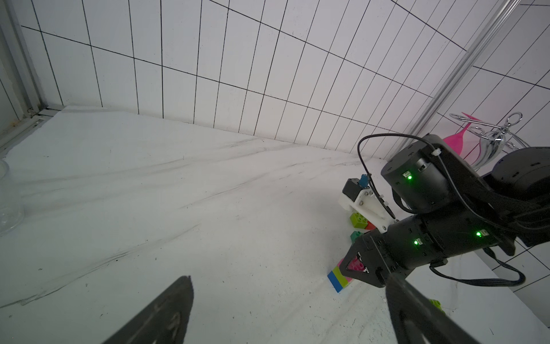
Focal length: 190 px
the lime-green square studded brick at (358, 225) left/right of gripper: right
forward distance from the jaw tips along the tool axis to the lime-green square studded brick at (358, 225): 31 centimeters
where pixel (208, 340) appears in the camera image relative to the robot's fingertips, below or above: below
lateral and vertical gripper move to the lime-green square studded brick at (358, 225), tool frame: right 18 centimeters, down 23 centimeters
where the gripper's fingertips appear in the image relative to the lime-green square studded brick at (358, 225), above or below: below
